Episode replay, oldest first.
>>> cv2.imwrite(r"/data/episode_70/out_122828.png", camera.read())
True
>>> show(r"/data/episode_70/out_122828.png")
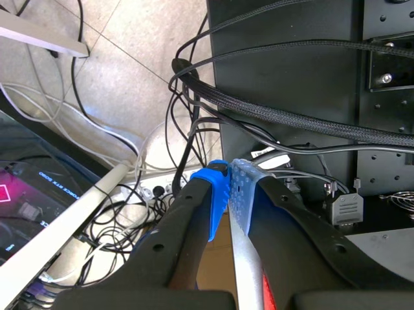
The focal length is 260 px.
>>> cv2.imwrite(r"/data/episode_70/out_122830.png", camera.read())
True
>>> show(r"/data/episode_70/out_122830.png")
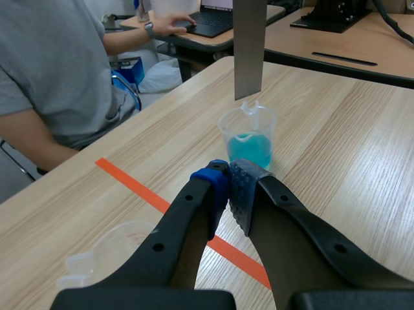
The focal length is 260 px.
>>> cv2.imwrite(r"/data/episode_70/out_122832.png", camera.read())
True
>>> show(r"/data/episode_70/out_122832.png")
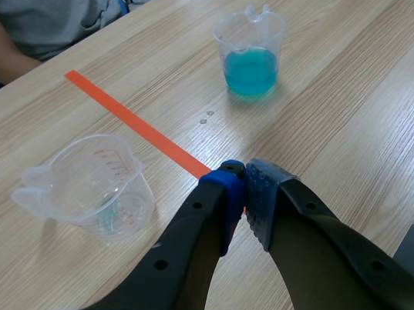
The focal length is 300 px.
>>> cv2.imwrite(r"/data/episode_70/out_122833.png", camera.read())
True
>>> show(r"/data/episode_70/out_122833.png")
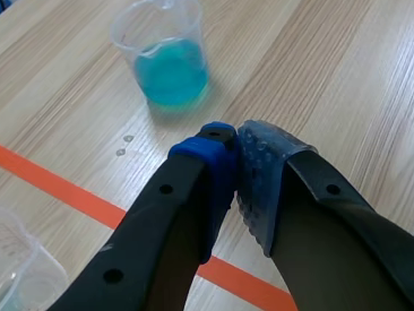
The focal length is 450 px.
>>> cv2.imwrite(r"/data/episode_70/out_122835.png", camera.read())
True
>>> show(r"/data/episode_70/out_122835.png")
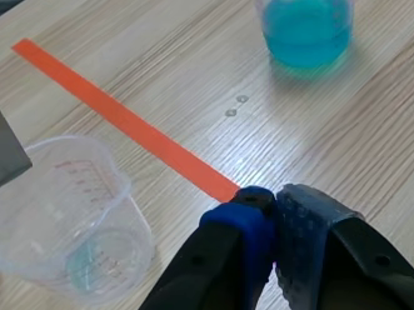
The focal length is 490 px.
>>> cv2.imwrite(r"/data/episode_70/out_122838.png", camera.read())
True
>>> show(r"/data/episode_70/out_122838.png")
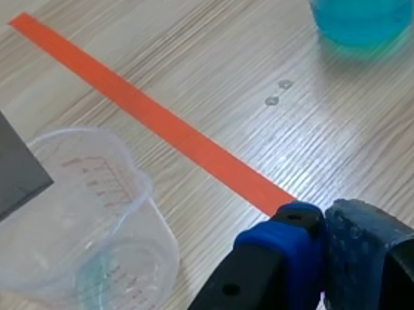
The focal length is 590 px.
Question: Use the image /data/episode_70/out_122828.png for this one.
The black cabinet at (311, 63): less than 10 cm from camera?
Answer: No

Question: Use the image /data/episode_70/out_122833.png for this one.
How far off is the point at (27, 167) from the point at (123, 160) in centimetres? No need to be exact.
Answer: 10 cm

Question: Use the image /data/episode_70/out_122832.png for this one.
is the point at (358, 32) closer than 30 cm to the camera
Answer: No

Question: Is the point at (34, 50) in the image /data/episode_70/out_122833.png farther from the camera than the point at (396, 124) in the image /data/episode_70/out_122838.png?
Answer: Yes

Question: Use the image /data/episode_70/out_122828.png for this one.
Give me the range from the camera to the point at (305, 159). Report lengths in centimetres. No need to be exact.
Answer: 30 cm

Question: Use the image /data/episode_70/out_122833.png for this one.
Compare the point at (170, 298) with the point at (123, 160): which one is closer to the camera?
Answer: The point at (170, 298)

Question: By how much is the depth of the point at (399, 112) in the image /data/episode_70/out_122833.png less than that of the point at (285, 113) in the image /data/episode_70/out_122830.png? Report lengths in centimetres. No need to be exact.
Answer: 12 cm

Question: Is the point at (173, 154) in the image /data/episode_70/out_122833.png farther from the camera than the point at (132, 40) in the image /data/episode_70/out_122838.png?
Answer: No

